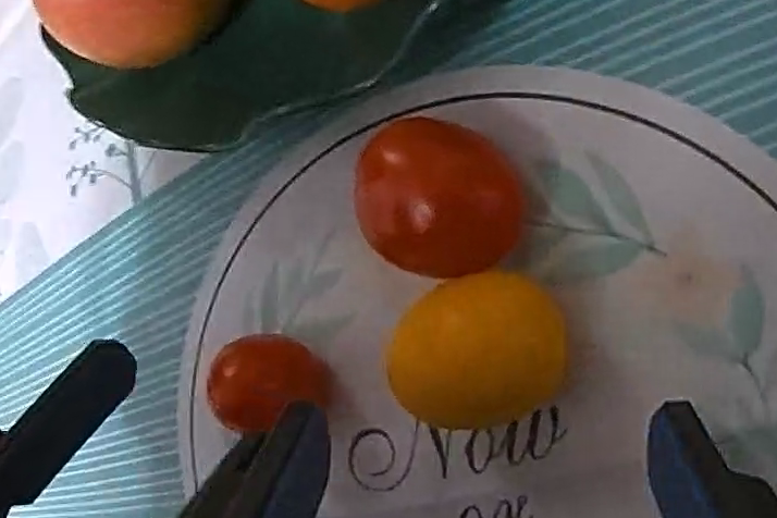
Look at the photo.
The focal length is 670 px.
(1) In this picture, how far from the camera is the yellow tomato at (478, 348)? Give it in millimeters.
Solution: The camera is 119 millimeters from the yellow tomato at (478, 348).
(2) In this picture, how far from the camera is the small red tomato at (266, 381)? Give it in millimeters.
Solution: The camera is 147 millimeters from the small red tomato at (266, 381).
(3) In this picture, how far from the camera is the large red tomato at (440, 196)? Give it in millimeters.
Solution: The camera is 127 millimeters from the large red tomato at (440, 196).
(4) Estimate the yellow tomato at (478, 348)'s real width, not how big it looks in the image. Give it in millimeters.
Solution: About 37 millimeters across.
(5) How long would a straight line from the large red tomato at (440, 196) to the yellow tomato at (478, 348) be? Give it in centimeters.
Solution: It's about 3.0 centimeters.
